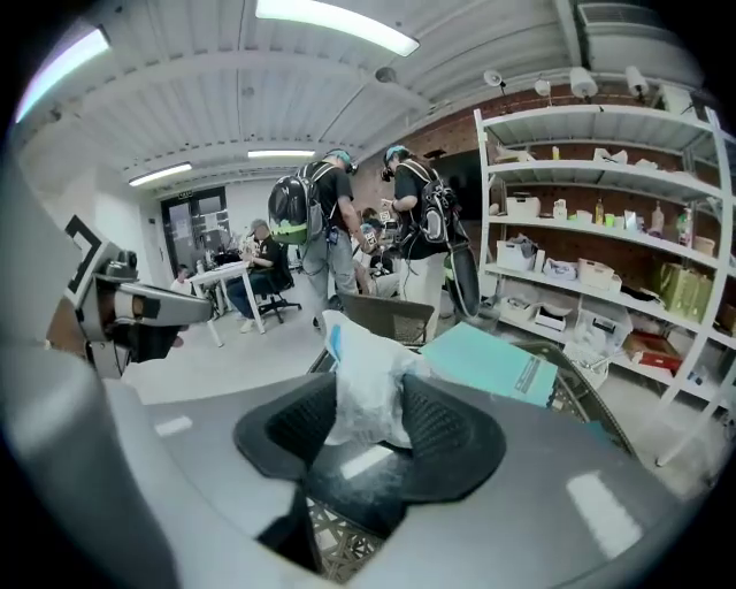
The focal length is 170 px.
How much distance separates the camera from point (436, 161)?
1.577 m

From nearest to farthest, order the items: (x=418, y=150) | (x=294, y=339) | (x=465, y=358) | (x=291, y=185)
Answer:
(x=465, y=358) < (x=291, y=185) < (x=294, y=339) < (x=418, y=150)

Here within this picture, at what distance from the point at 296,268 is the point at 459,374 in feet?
16.903

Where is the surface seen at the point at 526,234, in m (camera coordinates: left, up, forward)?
(-1.576, 0.582, 1.391)

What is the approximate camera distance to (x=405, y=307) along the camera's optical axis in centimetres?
70.8

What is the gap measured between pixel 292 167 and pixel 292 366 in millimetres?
4547

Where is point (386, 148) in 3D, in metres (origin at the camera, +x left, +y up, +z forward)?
(-0.275, 2.626, 2.690)

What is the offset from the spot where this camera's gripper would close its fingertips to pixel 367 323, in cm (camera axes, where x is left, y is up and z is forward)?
(1.5, -10.4, 71.5)

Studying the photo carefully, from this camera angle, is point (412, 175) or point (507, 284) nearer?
point (412, 175)

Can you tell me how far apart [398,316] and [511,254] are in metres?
1.115

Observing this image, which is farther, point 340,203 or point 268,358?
point 268,358

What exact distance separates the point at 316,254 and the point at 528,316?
177.7cm

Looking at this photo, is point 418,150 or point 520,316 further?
point 418,150

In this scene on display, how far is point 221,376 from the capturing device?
1.089 meters

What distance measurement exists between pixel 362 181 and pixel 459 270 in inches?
139.77

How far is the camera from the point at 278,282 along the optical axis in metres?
1.855

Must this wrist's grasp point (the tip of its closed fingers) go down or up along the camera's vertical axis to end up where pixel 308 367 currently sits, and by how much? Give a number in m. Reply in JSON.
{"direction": "down", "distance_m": 0.546}

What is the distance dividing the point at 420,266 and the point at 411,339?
0.454 metres

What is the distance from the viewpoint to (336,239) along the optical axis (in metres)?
1.150

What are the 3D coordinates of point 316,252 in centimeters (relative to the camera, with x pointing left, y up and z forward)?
(38.8, 27.0, 117.6)

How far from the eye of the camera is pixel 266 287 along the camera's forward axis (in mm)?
1778

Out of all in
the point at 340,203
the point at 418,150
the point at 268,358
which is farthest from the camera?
the point at 418,150

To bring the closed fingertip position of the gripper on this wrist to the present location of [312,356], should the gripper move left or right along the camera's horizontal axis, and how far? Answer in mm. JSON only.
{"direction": "left", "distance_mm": 500}

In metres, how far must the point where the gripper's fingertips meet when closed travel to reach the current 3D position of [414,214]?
1.033

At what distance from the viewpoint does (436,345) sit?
0.363m

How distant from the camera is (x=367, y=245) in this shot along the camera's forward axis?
1.274 metres

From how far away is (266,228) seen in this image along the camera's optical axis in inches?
70.93
